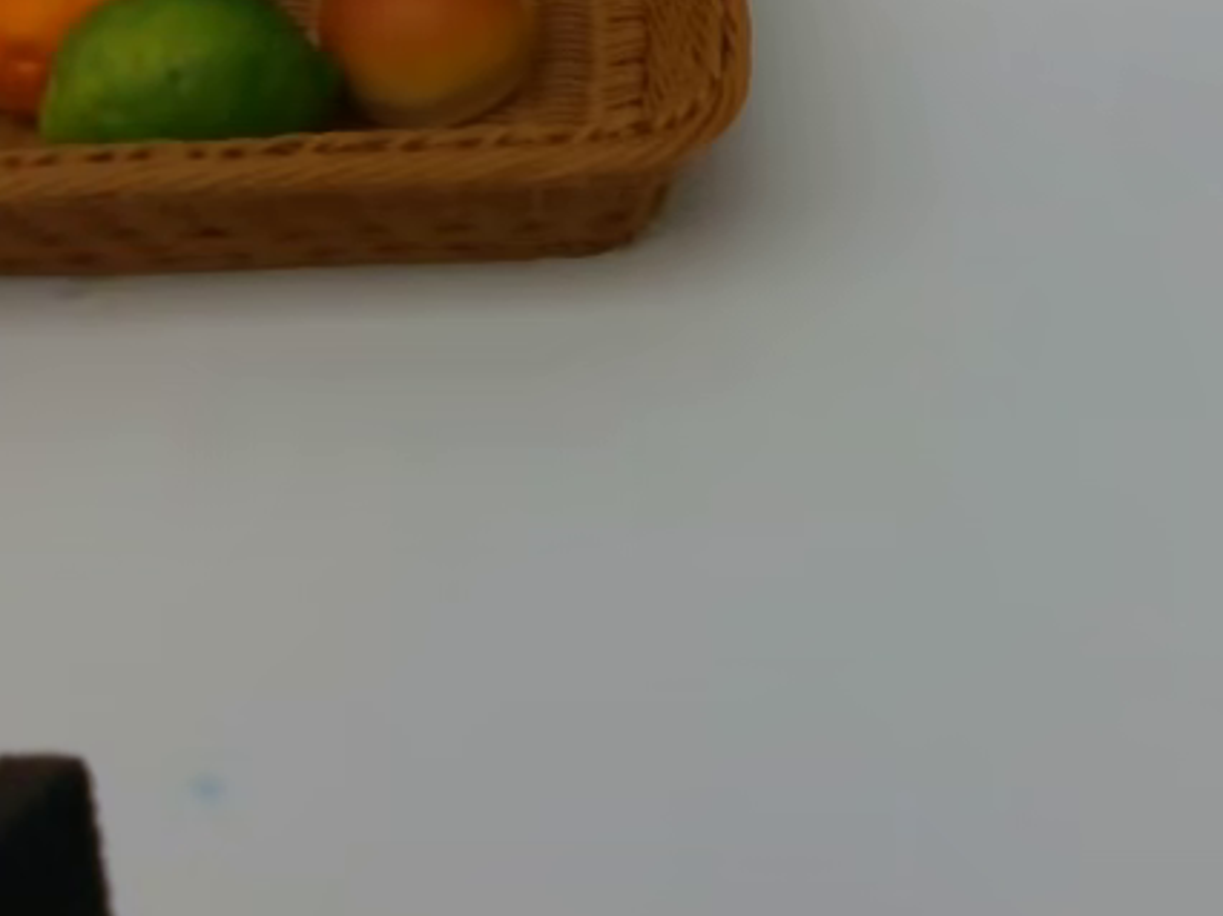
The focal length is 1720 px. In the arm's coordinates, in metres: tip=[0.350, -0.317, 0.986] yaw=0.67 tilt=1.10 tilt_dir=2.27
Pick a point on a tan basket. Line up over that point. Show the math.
Tan basket: pixel (285, 213)
Going straight down, the gripper lands: below the picture
Error right in the picture ≈ -0.134 m
Error up in the picture ≈ 0.303 m
Picture right, in the arm's axes = (cos(yaw), sin(yaw)) = (cos(0.67), sin(0.67)) = (0.784, 0.621)
Picture up, in the arm's axes = (-sin(yaw), cos(yaw)) = (-0.621, 0.784)
Move = error right × picture right + error up × picture up = -0.134 × (0.784, 0.621) + 0.303 × (-0.621, 0.784) = (-0.293, 0.154) m
New position = tip + move = (0.350, -0.317) + (-0.293, 0.154) = (0.057, -0.163) m
Distance to move = √((-0.293)² + 0.154²) = 0.331 m
Already lined up (within 0.02 m)? 0.331 ≥ 0.02, so no
